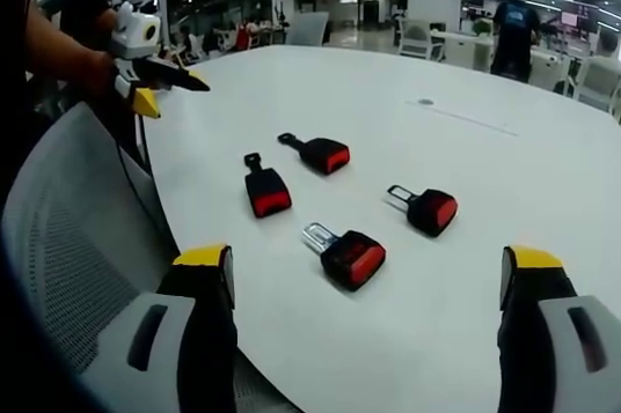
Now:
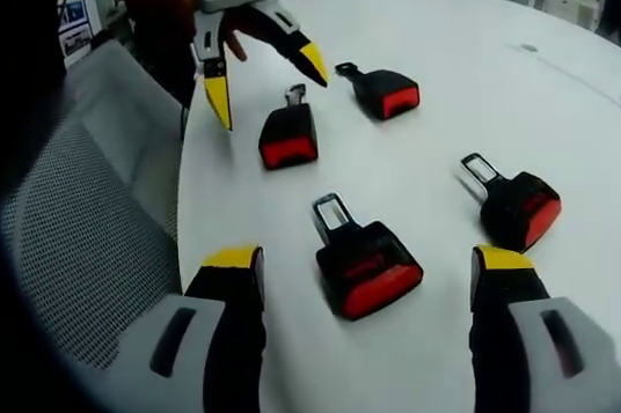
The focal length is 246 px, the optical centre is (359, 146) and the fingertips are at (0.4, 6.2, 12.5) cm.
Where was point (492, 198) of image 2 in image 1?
[412, 208]
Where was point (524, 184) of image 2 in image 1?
[429, 196]
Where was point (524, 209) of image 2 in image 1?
[431, 208]
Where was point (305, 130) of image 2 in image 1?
[280, 185]
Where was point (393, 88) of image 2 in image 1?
[331, 151]
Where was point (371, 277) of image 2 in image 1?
[357, 255]
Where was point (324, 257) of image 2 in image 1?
[325, 256]
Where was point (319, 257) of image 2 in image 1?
[322, 257]
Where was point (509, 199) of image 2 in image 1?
[421, 204]
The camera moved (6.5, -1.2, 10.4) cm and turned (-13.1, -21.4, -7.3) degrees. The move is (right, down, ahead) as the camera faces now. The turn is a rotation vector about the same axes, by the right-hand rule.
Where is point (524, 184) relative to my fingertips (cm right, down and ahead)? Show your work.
Match in image 1: (429, 196)
Lens distortion: too large to triangulate
Depth ≈ 14.8 cm
Right of the camera ≈ 12.0 cm
Down from the camera ≈ 2.8 cm
Offset = (right, down, depth) − fingertips = (12.0, 2.8, 14.8) − (0.4, 6.2, 12.5) = (11.6, -3.4, 2.3) cm
Between the fingers? no
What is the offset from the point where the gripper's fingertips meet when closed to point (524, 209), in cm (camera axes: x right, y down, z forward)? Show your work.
Match in image 1: (431, 208)
Lens distortion: too large to triangulate
Depth ≈ 13.2 cm
Right of the camera ≈ 10.9 cm
Down from the camera ≈ 4.2 cm
Offset = (right, down, depth) − fingertips = (10.9, 4.2, 13.2) − (0.4, 6.2, 12.5) = (10.5, -2.0, 0.7) cm
Between the fingers? no
